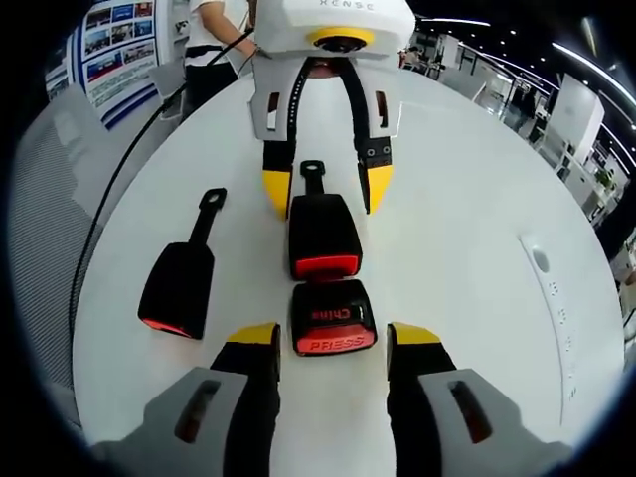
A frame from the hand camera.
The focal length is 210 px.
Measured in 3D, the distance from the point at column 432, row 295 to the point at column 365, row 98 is 15 cm.
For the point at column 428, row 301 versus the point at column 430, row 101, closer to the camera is the point at column 428, row 301.
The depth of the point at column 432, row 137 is 31 cm.
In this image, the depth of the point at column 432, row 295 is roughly 15 cm.
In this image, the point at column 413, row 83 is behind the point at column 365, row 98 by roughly 54 cm.
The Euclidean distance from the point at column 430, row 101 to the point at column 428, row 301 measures 62 cm.
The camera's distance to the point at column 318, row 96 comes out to 43 cm.
